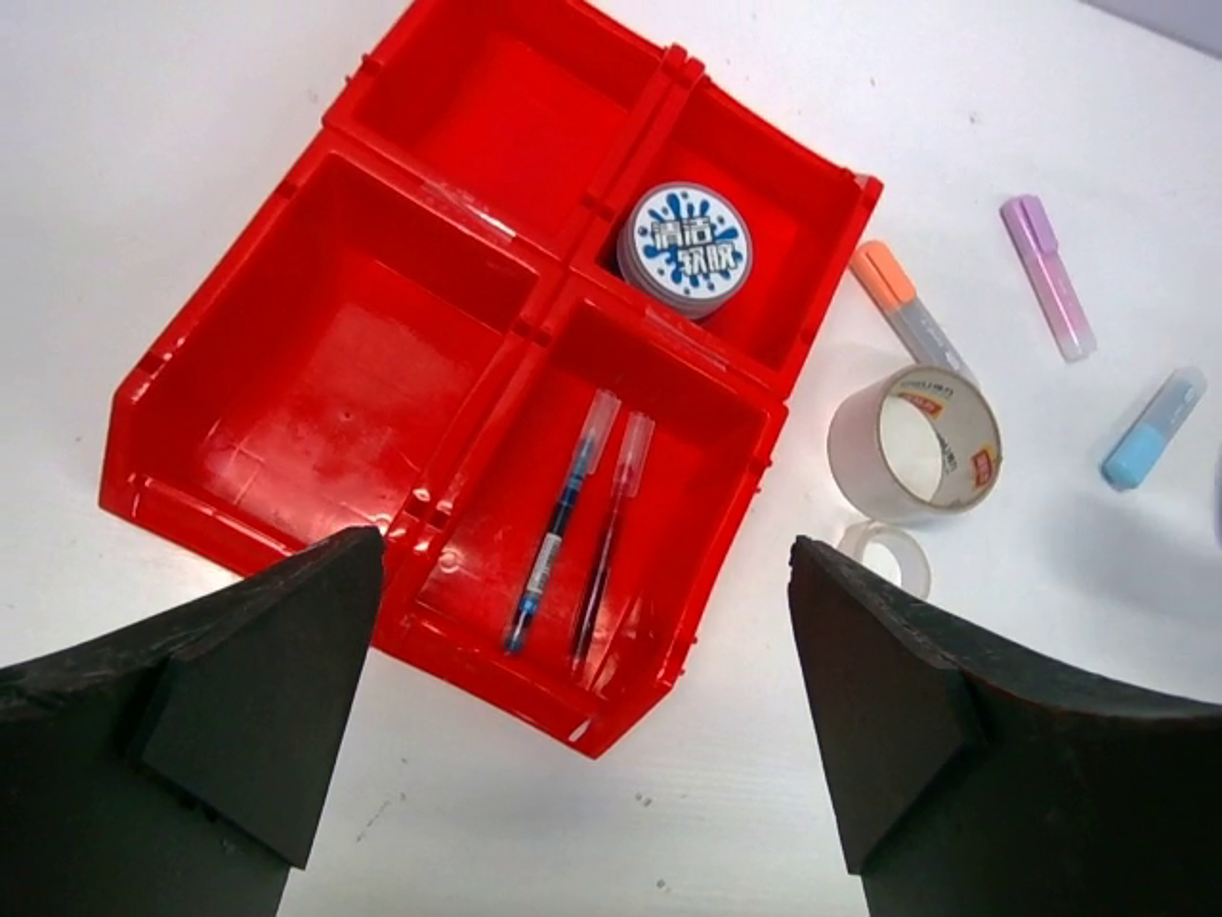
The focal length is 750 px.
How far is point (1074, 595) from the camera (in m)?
0.465
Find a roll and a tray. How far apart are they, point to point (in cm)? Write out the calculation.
Roll: at (686, 245), depth: about 35.5 cm
Tray: at (306, 383), depth: about 36.3 cm
Gap across the image: about 19.4 cm
Depth gap = 36.3 - 35.5 = 0.8 cm
Total distance = sqrt(gap across the image^2 + depth gap^2) = sqrt(19.4^2 + 0.8^2) = 19.4 cm
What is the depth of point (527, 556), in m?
0.377
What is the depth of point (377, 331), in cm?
37.6
